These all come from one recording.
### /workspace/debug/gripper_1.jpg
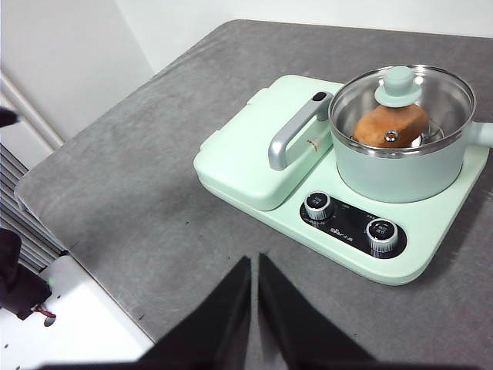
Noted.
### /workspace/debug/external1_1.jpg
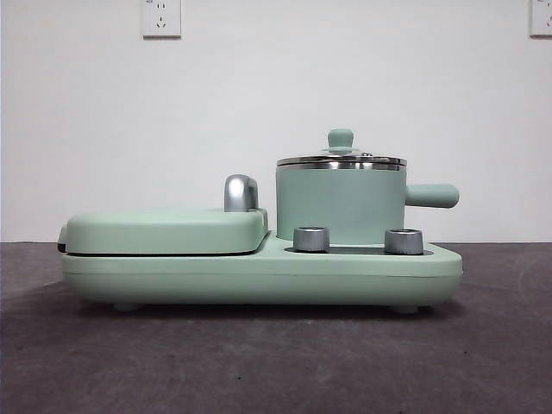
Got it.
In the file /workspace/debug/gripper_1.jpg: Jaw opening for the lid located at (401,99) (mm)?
99
